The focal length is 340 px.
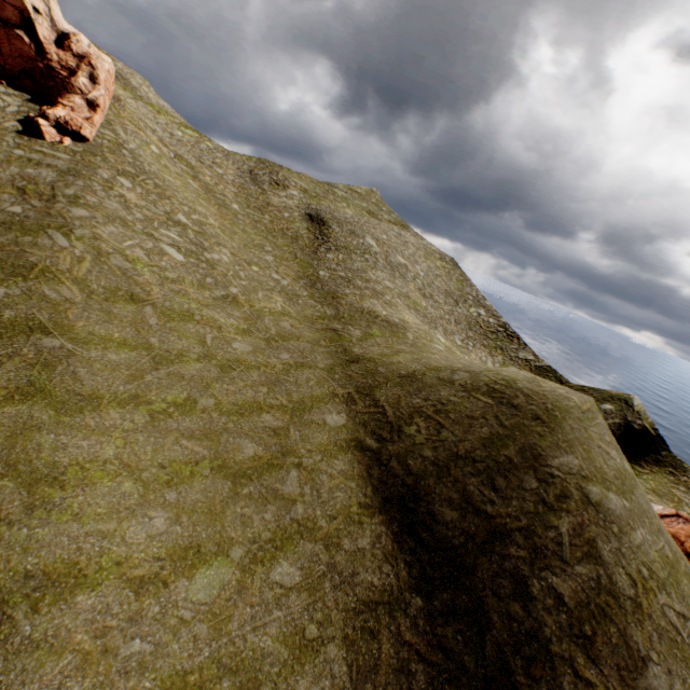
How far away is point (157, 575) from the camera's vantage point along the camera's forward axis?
10.5 metres

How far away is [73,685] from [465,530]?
39.9ft

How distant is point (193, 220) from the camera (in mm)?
26156

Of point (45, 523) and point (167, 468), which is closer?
point (45, 523)

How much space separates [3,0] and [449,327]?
4300cm

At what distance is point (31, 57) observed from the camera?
23.4 m

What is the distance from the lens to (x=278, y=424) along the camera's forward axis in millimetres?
16422

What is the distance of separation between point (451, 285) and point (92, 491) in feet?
147

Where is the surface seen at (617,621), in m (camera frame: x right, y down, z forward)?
(9.33, 9.48, 11.83)

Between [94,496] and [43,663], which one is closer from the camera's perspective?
[43,663]

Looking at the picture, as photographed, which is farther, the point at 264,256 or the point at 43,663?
the point at 264,256

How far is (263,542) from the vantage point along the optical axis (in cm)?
1241

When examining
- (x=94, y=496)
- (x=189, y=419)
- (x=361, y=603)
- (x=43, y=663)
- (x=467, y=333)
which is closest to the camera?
(x=43, y=663)

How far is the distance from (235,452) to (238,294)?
40.9ft

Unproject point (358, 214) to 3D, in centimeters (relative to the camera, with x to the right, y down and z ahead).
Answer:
(214, -2081, 5481)

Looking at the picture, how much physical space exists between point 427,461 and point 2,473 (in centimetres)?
1477

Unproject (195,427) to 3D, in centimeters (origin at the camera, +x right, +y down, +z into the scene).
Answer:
(-633, 350, 1462)

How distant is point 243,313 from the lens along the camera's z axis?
888 inches

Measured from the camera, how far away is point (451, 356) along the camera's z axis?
988 inches

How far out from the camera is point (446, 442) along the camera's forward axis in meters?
15.7

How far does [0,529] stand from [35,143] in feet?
76.4

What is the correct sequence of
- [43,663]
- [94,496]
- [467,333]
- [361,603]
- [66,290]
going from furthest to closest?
1. [467,333]
2. [66,290]
3. [361,603]
4. [94,496]
5. [43,663]

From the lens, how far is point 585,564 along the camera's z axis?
1251 centimetres
